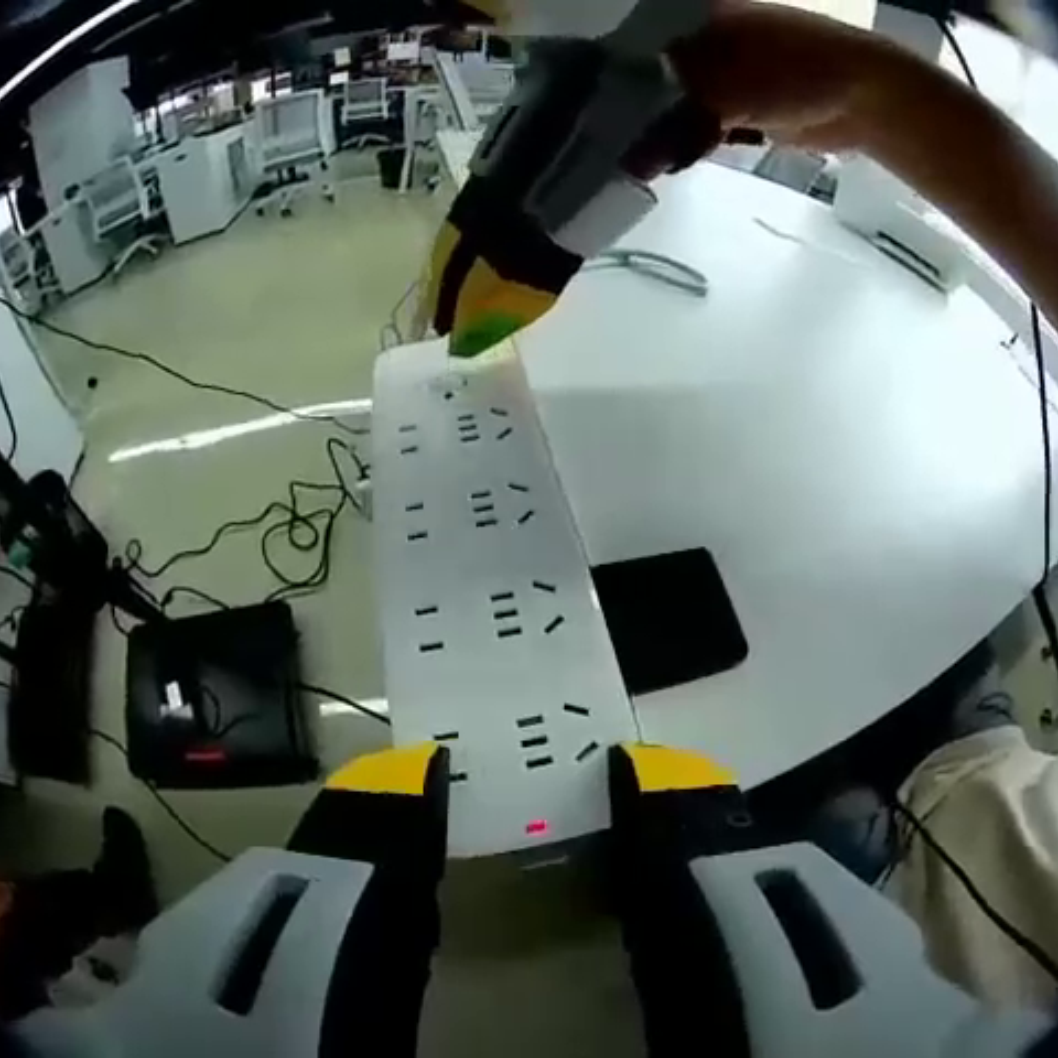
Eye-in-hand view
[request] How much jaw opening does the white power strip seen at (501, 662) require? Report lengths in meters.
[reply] Approx. 0.072 m.
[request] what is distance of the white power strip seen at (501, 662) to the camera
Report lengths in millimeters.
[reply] Approx. 139 mm.
